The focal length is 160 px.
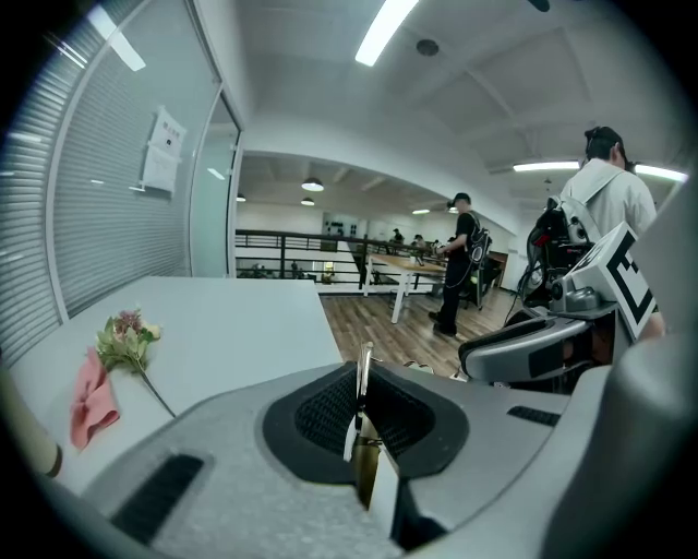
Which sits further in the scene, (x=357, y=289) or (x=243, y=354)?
(x=357, y=289)

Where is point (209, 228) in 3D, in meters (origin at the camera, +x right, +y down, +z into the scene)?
(-1.525, -0.542, 1.374)

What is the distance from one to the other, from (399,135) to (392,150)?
0.362 meters

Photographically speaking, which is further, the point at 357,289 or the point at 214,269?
the point at 357,289

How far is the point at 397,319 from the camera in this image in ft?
7.059

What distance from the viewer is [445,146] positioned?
259.7cm

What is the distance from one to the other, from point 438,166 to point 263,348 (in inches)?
151.89

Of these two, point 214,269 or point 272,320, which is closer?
point 272,320

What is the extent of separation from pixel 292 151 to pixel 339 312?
2386mm

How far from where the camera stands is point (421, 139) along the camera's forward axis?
2.421 m

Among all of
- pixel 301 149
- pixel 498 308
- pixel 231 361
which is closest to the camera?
pixel 231 361

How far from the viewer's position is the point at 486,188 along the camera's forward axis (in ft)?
10.631

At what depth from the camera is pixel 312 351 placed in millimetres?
361

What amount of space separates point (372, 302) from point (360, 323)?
0.685 meters

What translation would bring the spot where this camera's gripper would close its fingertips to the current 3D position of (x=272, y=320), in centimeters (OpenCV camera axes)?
(-25.4, 6.8, 34.6)

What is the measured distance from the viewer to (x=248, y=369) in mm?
269

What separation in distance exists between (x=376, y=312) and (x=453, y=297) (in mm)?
1029

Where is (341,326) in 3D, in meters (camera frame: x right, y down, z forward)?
(-0.143, 0.535, 1.829)

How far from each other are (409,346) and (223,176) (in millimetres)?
2855

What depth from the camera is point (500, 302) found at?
3355mm

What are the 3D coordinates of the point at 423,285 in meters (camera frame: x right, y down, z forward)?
(1.508, 0.121, 3.441)

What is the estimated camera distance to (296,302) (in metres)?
0.594

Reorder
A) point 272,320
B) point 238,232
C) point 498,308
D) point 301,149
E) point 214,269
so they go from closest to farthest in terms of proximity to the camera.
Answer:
point 272,320 < point 214,269 < point 301,149 < point 238,232 < point 498,308

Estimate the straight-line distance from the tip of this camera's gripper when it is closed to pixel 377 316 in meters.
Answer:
2.144

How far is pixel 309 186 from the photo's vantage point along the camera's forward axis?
11.112 ft

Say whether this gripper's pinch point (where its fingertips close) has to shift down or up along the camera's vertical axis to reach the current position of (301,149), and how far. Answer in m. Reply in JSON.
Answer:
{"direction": "up", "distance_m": 1.942}

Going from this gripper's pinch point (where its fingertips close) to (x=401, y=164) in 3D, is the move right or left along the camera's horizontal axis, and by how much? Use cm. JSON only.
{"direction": "right", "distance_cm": 81.2}
